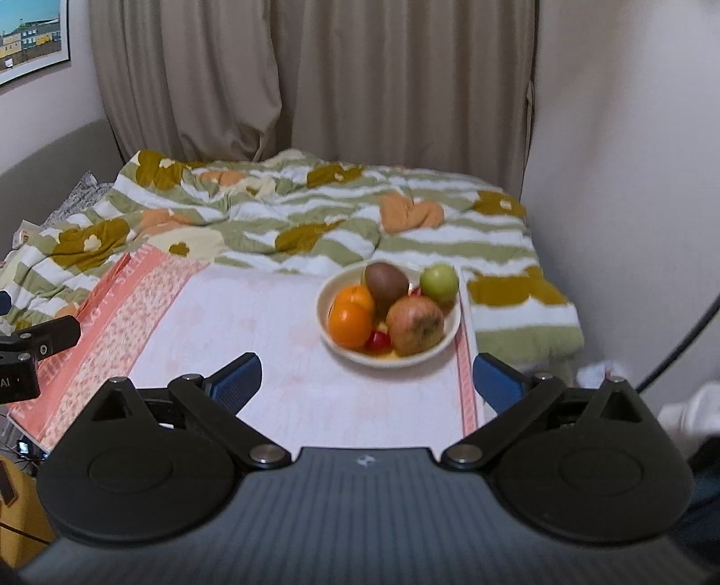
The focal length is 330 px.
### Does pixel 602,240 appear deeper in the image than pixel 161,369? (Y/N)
Y

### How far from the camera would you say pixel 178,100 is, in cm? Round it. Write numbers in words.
One hundred twenty-seven centimetres

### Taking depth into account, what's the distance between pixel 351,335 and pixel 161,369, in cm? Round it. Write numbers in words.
Twenty-seven centimetres

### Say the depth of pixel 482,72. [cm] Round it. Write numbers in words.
One hundred twenty-one centimetres

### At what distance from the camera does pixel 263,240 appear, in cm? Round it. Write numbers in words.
Ninety-five centimetres

